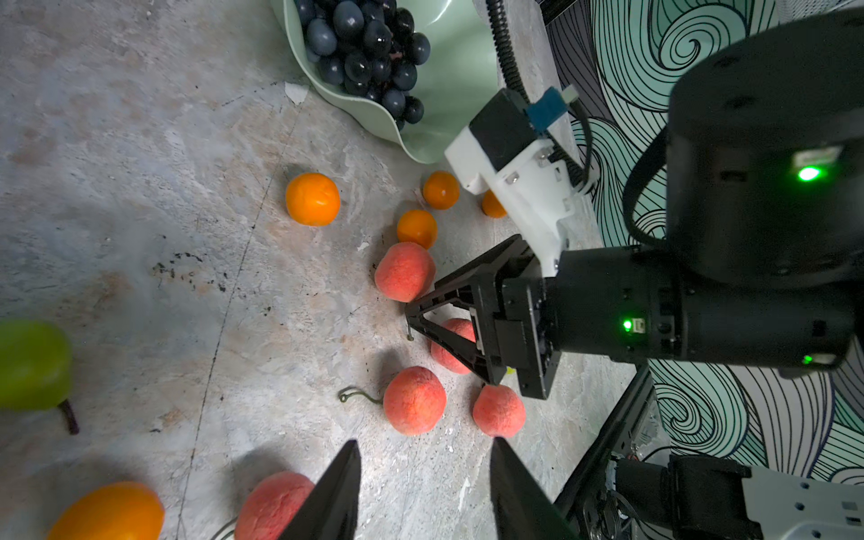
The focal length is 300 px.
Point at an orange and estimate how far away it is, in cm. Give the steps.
Pixel: (313, 203)
Endpoints: (285, 199), (339, 199)
Apparent size = 339 - 285 = 54 px
True size ≈ 3.1 cm
Distance from the camera = focal length · true size / apparent size = 300 · 3.1 / 54 = 17.2 cm
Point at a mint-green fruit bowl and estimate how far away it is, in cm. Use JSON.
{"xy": [457, 79], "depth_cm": 29.3}
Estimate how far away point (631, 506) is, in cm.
36.2
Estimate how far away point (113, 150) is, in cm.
14.7
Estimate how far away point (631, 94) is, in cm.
58.4
